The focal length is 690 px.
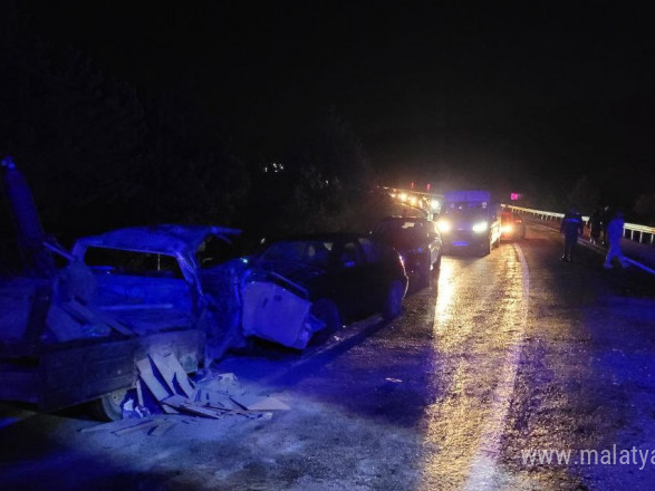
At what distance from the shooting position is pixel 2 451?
16.6 feet

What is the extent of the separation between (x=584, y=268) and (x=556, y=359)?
38.4 feet

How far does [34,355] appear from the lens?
16.4ft

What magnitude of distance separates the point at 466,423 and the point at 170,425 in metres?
2.45

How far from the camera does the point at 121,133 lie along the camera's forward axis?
16.8 metres

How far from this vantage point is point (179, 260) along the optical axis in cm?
708

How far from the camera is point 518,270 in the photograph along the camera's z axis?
1840 cm

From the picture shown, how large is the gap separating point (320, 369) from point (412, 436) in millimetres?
2343

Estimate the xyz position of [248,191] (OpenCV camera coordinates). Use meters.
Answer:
(-3.25, -2.22, 28.52)

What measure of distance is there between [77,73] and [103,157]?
80.5 inches

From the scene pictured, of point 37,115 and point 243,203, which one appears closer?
point 37,115

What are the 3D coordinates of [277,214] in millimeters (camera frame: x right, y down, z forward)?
(-2266, -1384, 31346)

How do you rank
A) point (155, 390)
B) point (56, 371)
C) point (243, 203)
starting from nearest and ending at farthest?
point (56, 371), point (155, 390), point (243, 203)

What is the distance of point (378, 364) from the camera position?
794cm

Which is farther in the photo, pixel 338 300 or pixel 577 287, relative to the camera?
pixel 577 287

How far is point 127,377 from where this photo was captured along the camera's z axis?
5.68 metres

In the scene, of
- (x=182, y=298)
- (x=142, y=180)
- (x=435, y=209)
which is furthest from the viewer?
(x=435, y=209)

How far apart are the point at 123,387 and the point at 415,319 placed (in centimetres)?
613

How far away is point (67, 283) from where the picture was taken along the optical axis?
571cm

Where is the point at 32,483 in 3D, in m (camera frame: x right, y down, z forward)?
(-1.90, 1.53, 4.47)

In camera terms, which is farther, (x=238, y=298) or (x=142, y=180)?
(x=142, y=180)

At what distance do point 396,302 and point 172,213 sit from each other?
12.7 metres

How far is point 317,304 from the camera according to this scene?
894 cm
